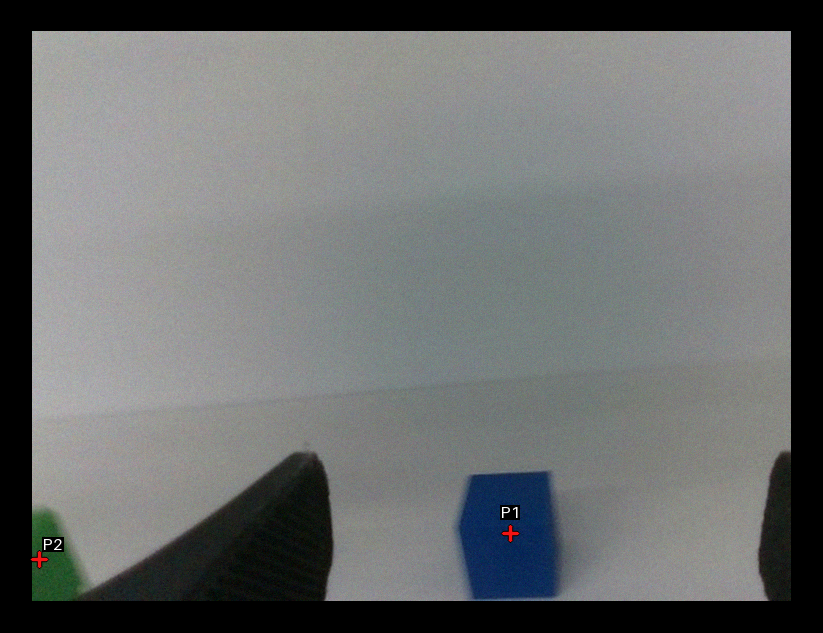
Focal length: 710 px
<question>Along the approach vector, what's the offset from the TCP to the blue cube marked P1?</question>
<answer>22.0 centimeters ahead.</answer>
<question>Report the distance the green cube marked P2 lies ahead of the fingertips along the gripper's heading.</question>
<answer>17.6 centimeters from the fingertips.</answer>
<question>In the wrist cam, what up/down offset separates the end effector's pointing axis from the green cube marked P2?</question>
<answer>Should be 15.2 centimeters down.</answer>
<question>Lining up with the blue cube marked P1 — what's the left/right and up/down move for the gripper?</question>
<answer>I'd say 0.5 centimeters to the left and 16.8 centimeters down.</answer>
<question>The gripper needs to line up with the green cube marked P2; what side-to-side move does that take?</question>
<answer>22.9 centimeters to the left.</answer>
